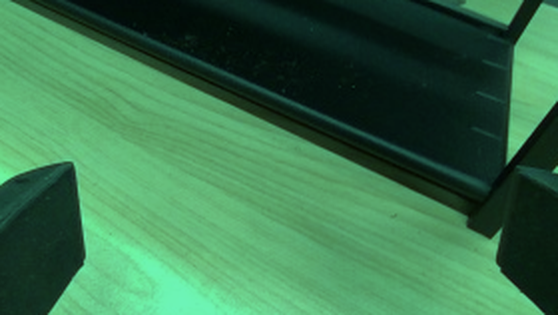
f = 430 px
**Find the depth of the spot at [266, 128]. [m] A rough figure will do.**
0.14 meters

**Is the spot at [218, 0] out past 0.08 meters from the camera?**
Yep

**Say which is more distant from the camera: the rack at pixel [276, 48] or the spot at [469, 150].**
The rack at pixel [276, 48]

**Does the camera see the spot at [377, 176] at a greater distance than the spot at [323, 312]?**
Yep

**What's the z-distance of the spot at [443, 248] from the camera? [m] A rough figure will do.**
0.12 meters

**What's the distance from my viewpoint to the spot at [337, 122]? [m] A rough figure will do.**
0.14 meters

